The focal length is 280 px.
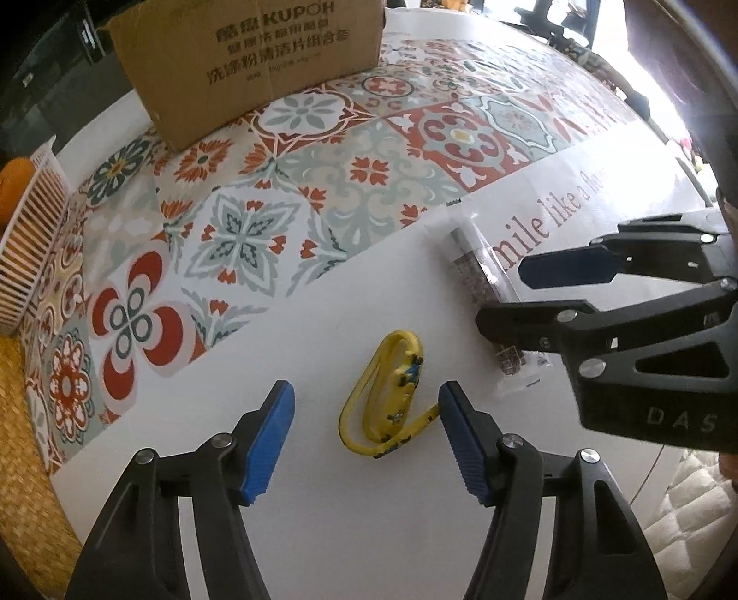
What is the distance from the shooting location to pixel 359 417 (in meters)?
0.122

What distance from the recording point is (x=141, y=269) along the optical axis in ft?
0.473

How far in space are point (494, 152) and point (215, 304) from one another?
22.9cm

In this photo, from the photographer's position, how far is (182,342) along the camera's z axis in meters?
0.132

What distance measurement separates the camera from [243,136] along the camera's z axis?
180 millimetres

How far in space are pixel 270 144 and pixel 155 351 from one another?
16.4cm

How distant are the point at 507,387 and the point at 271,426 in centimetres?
11.3

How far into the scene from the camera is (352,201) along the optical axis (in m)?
0.161

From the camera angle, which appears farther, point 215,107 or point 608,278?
point 215,107

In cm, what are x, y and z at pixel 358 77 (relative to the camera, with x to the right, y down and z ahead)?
(-0.8, -24.1, 21.6)

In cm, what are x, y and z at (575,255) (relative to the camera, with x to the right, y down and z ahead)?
(9.9, -2.8, 10.5)

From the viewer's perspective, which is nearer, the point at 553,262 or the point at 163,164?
the point at 553,262

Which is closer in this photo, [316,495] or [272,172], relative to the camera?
[316,495]

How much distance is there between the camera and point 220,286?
0.466ft

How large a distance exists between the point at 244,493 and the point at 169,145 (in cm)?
25.0

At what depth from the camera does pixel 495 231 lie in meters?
0.159

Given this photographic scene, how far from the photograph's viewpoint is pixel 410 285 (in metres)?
0.145

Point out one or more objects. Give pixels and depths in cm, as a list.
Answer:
- packet (475, 273): 13.4 cm
